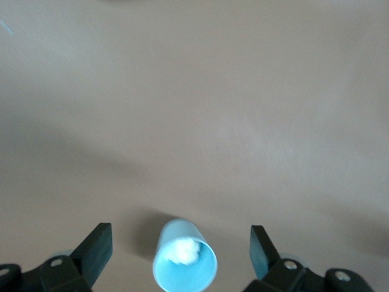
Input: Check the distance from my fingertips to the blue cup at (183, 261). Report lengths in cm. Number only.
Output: 19.1
